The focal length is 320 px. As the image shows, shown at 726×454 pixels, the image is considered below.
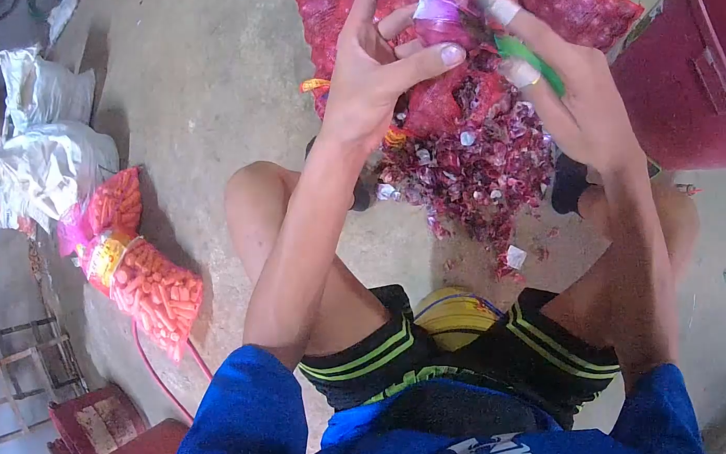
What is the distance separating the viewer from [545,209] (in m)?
0.727

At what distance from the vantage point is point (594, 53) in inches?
6.49

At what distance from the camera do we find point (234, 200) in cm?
35.8

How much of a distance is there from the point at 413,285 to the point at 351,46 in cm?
68.9

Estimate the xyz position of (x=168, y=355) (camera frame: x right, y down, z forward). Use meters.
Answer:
(-0.687, 0.451, 0.908)

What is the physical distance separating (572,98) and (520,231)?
0.633 m

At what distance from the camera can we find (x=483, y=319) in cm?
51.7

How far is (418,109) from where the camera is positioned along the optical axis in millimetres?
729

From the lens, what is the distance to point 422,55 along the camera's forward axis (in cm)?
19.3

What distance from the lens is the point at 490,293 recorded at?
77.1cm

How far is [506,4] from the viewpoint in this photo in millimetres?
156

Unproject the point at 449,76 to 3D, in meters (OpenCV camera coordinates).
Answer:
(0.203, -0.358, 0.690)

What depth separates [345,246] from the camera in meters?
0.879

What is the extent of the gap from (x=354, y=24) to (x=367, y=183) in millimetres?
605

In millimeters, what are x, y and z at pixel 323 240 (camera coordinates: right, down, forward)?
(-36, 12, 297)

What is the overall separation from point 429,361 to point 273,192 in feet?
1.115

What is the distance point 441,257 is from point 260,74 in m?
0.764
